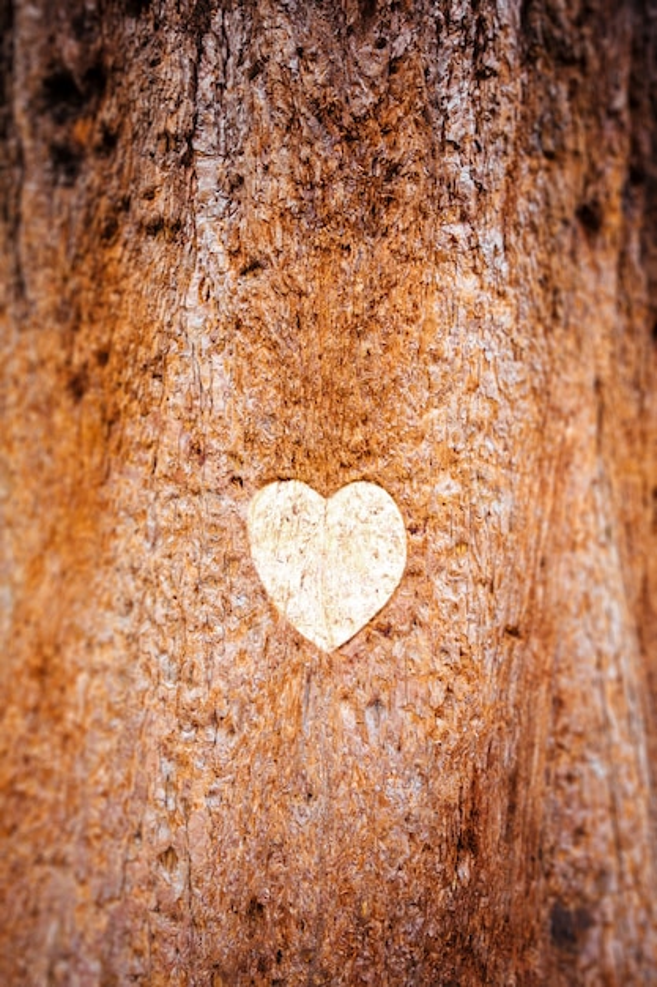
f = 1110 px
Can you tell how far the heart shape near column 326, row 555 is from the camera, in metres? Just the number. 0.660
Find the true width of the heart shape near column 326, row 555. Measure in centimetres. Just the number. 9.0
